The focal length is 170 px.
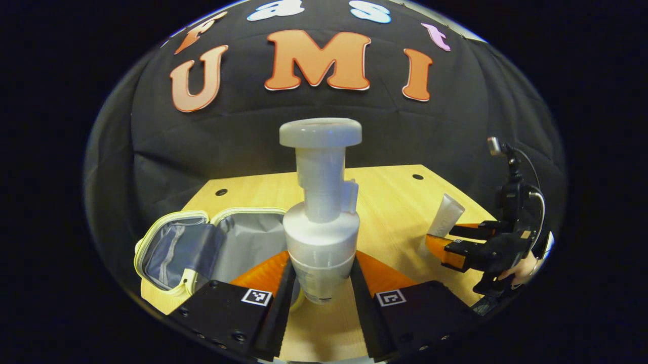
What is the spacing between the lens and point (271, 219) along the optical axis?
395mm

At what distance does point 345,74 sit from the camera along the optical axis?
17.82 inches

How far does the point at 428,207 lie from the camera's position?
1.552ft

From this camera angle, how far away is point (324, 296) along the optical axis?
11.9 cm

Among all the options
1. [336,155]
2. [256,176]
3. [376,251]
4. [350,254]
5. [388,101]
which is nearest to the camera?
[336,155]

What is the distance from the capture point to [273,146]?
24.41 inches

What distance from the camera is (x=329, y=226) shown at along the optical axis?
0.089 metres

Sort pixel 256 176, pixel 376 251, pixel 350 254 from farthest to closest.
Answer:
pixel 256 176, pixel 376 251, pixel 350 254

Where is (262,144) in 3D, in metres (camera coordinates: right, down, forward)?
(-0.246, -0.188, 0.602)

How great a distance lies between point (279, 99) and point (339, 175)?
56.2cm

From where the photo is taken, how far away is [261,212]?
390mm

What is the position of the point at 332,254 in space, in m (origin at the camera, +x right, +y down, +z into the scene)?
(0.006, 0.046, 0.087)

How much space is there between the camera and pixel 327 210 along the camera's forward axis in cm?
8.7

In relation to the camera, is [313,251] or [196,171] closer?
[313,251]

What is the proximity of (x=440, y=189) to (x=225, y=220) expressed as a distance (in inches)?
31.86

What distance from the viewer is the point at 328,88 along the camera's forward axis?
1.620 feet

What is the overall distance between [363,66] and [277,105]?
0.365 meters

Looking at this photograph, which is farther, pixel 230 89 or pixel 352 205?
pixel 230 89

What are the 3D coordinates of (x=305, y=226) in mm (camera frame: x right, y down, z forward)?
(-11, 27, 90)

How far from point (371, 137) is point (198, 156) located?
2.557ft

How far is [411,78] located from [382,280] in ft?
2.583

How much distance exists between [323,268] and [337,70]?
63.7cm

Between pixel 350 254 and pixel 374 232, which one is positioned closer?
pixel 350 254
